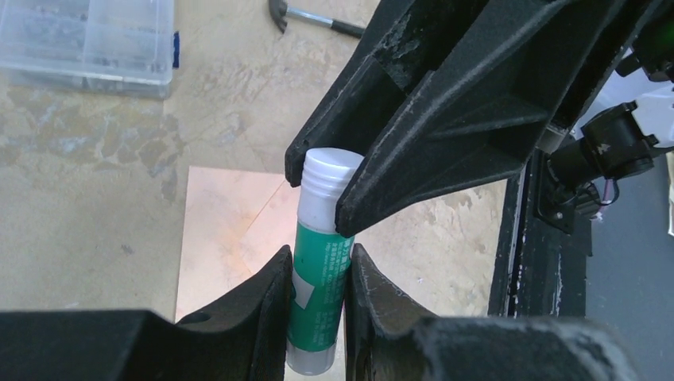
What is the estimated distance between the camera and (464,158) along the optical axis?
124 millimetres

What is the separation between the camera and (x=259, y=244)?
1.067ft

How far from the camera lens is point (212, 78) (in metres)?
0.375

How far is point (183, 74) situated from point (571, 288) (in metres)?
0.555

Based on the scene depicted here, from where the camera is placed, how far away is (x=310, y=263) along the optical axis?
0.368ft

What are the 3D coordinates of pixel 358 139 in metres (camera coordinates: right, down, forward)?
(0.005, -0.018, 0.115)

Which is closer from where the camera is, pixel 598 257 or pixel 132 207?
pixel 132 207

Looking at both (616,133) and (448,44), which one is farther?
(616,133)

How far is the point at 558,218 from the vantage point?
1.624 feet

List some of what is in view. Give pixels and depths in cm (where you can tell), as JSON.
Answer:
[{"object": "glue stick", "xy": [316, 297], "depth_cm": 11.4}, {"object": "clear plastic compartment box", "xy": [88, 39]}]

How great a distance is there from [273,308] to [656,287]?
0.689 meters

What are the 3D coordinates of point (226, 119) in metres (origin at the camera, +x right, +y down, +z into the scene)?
(-0.124, -0.079, 0.363)

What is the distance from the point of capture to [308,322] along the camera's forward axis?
4.60 inches

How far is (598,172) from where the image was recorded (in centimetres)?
47.0

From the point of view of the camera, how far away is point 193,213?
31.4cm

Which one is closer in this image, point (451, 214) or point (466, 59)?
point (466, 59)

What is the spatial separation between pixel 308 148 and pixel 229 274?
0.233 m

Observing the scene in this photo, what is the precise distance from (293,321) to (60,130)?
1.013 feet
